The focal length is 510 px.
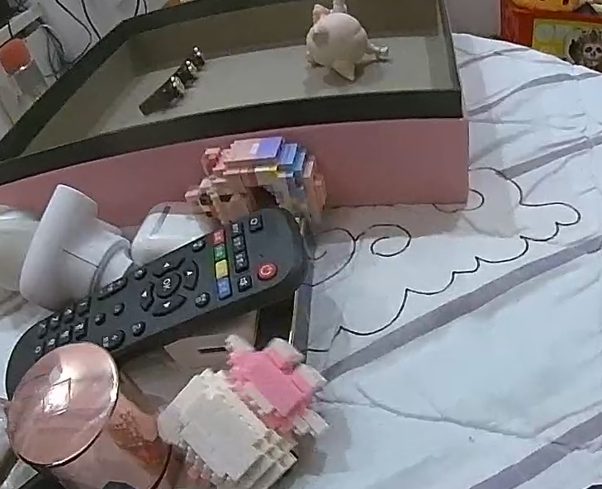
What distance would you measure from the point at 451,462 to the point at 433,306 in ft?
0.218

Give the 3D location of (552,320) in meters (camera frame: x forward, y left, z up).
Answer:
(0.178, -0.096, -0.026)

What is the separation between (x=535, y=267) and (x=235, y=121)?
0.146 meters

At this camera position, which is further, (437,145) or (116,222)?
(116,222)

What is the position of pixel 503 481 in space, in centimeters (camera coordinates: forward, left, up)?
(13.7, -6.3, -7.3)

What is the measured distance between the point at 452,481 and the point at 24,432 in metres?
0.140

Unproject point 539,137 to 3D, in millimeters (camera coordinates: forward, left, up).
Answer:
(263, -132, 66)

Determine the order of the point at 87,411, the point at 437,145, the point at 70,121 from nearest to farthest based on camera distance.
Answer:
the point at 87,411
the point at 437,145
the point at 70,121

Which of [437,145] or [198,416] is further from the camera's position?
[437,145]

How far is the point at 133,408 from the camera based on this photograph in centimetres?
15.0

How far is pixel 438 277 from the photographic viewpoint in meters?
0.205

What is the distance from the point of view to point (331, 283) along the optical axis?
8.51 inches

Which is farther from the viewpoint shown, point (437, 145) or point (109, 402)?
point (437, 145)

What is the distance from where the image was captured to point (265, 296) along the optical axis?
0.177 metres

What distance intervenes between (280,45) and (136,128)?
0.724ft

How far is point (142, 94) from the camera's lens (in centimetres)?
41.3

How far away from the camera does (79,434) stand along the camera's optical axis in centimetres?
13.5

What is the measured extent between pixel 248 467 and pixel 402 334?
0.077 m

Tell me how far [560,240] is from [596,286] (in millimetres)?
29

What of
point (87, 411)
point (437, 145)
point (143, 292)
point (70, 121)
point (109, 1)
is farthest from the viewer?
point (109, 1)

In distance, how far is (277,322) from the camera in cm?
19.1

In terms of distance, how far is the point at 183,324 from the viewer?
0.181 metres

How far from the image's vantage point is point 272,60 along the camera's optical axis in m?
0.399
